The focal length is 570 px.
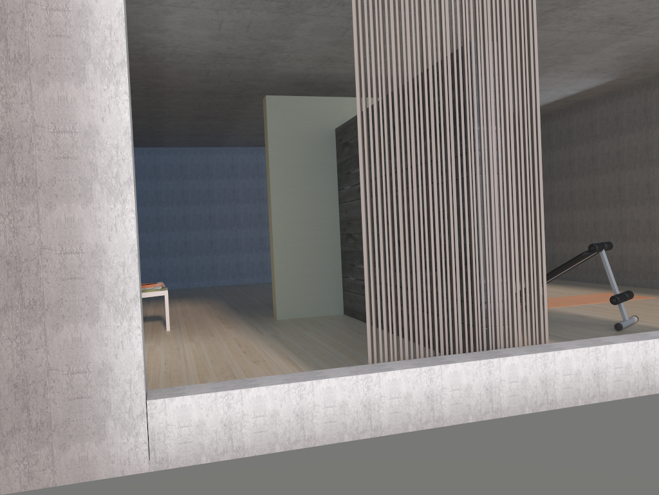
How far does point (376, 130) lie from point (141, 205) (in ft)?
29.3

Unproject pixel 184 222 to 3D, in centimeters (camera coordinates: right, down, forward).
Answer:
(-286, -49, 1123)

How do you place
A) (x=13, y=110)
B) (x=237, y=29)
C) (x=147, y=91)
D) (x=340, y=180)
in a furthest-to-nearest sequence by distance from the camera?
(x=147, y=91) > (x=340, y=180) > (x=237, y=29) > (x=13, y=110)

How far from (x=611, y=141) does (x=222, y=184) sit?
6990 millimetres

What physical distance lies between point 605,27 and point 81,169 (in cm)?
504

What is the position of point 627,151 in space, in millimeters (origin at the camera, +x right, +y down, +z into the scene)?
(4145, -1328, 7931)

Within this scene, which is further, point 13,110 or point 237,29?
point 237,29

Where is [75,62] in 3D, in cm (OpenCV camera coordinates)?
(-105, -76, 237)

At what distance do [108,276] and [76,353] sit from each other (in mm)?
344

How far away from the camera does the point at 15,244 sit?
231 centimetres

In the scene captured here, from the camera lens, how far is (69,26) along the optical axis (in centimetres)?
236

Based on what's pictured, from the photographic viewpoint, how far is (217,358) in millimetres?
4531

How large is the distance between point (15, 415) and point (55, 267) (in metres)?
0.62

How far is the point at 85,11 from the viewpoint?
238 centimetres

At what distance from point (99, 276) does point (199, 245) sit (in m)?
9.06

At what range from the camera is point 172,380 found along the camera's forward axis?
3.87 meters

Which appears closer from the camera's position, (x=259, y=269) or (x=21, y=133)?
(x=21, y=133)

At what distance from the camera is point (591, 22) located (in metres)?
5.24

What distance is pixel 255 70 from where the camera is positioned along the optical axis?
627 cm

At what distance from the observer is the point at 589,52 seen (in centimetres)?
618

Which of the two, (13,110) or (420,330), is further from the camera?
(420,330)

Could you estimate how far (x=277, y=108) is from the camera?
640 centimetres

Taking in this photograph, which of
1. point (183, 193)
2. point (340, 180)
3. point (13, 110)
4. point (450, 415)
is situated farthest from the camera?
point (183, 193)
